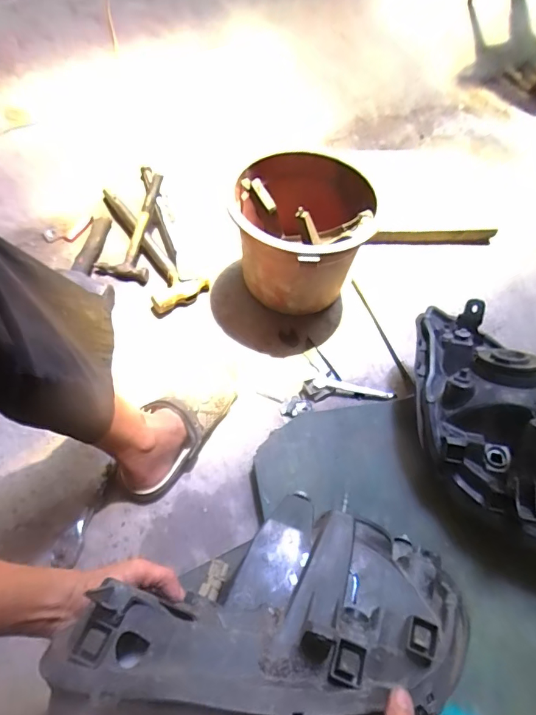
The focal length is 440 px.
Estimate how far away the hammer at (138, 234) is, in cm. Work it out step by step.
Opposite edges: (155, 173), (132, 280)
Actual size parallel to the image plane ≈ 22.7 cm
Size in pixels = √((155 − 132)² + (280 − 173)²) = 109 px
Depth = focal length × actual size / size in pixels = 440 × 22.7 / 109 = 91.6 cm
